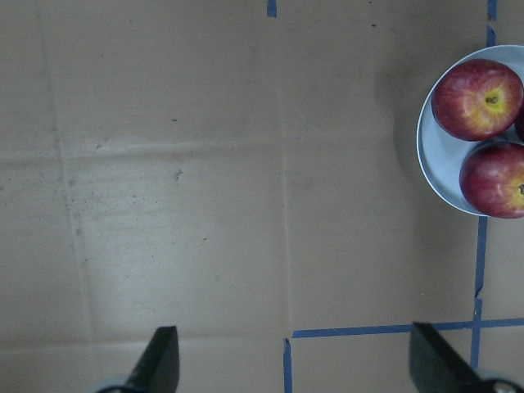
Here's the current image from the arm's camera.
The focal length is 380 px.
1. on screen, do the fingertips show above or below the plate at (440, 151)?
Below
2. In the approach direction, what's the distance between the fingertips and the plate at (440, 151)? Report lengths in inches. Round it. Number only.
11
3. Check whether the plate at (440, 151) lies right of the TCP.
Yes
